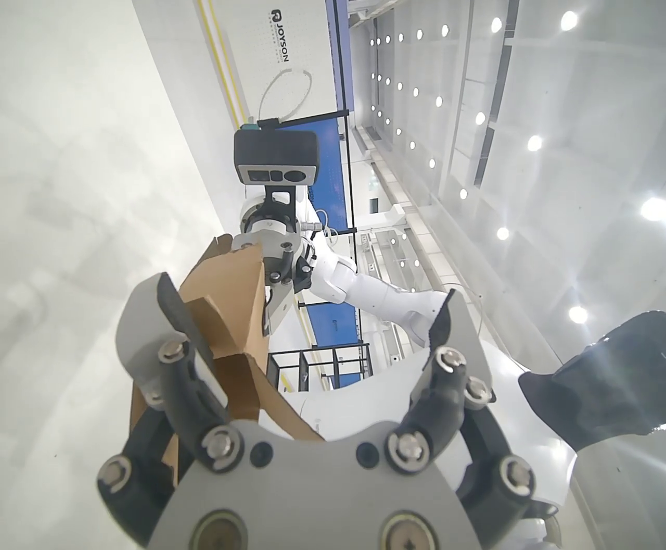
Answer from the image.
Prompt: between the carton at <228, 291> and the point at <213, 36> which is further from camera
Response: point at <213, 36>

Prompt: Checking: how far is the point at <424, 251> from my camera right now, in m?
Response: 5.785

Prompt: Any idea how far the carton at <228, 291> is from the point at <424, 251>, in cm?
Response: 619.5

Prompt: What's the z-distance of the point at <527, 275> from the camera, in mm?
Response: 3741

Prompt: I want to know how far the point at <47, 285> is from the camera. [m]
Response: 0.247

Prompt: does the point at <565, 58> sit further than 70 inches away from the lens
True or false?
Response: True.

